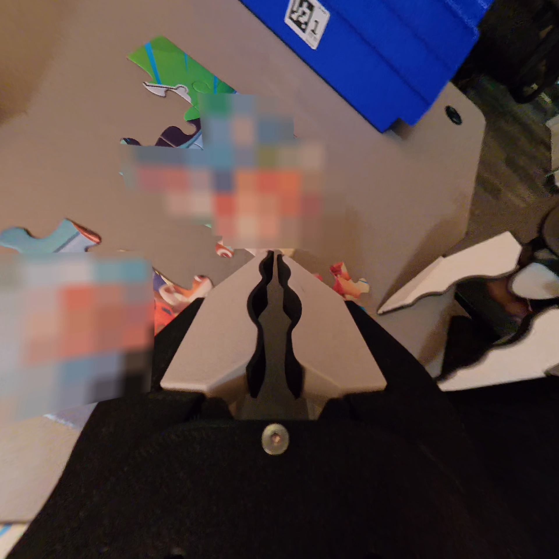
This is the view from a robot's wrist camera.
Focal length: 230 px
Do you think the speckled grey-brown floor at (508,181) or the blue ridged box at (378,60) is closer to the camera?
It looks like the blue ridged box is nearer.
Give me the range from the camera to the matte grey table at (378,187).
Somewhere near 0.25 metres.
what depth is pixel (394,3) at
The depth is 0.19 metres.
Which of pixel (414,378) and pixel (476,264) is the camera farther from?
I think pixel (476,264).
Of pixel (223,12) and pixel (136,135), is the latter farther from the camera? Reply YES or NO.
NO
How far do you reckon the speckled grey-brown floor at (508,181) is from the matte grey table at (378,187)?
Roughly 2.52 metres in a straight line.
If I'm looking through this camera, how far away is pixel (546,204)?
It's roughly 0.15 metres from the lens.
